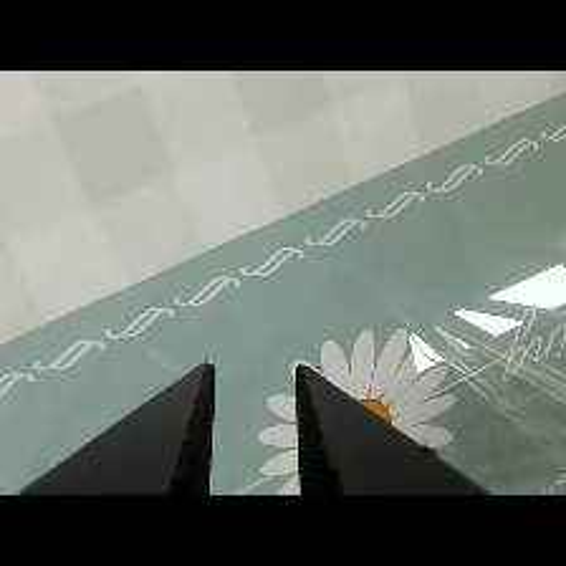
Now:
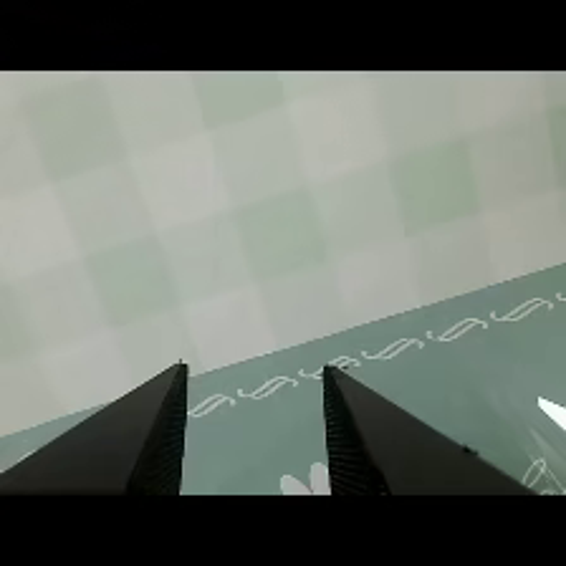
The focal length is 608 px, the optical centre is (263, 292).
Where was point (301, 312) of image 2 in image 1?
[306, 170]
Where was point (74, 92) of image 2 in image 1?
out of view
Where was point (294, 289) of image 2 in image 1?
[297, 144]
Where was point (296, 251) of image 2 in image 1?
[298, 99]
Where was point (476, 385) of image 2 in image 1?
[475, 236]
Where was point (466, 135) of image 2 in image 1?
out of view
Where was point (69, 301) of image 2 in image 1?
[41, 177]
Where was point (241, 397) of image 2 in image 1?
[247, 276]
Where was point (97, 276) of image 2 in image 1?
[74, 142]
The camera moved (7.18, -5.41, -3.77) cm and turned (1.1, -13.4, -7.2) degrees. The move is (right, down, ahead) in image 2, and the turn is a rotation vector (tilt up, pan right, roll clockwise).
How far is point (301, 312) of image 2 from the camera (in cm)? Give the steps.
In image 1: (306, 170)
Lens distortion: small
Corrected for the turn = (306, 170) rotated by (-1.1, 13.4, 7.2) degrees = (469, 192)
Parallax in x = 469 − 301 = 168 px
Pixels from centre = 469 − 263 = 206 px
Depth = (focal length × move right − pixels from centre × move ahead) ÷ parallax = (608 × 7.18 − 206 × (-3.77)) ÷ 168 = (4365.44 − (-776.62)) ÷ 168 = 5142.06 ÷ 168 = 30.6 cm
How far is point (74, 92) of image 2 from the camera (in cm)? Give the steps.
In image 1: out of view, so can't triangulate
Estimated depth ≈ 27.2 cm
